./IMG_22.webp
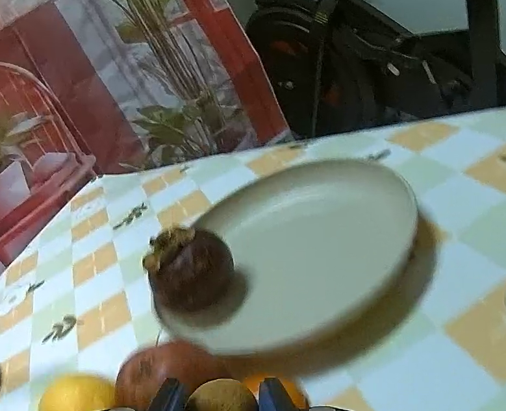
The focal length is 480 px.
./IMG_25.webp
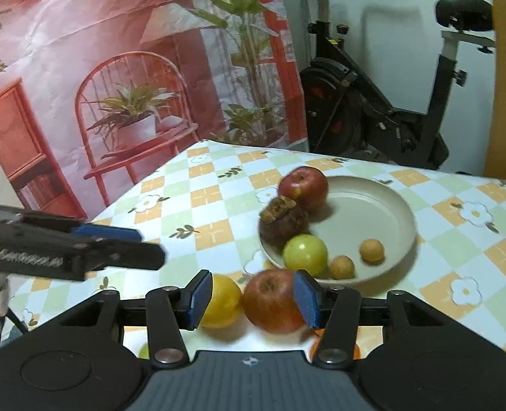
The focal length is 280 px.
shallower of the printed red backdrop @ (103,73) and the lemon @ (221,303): lemon
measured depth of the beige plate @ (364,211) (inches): 13.3
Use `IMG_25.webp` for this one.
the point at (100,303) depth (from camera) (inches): 3.0
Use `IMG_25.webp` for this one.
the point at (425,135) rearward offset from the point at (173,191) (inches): 12.3
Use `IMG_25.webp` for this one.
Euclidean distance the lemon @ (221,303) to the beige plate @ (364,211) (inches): 8.5
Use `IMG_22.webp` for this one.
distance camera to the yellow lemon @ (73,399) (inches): 9.1
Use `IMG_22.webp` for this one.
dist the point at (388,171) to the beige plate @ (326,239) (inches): 2.5
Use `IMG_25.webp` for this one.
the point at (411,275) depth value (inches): 9.8
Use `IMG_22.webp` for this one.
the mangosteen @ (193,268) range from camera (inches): 11.8
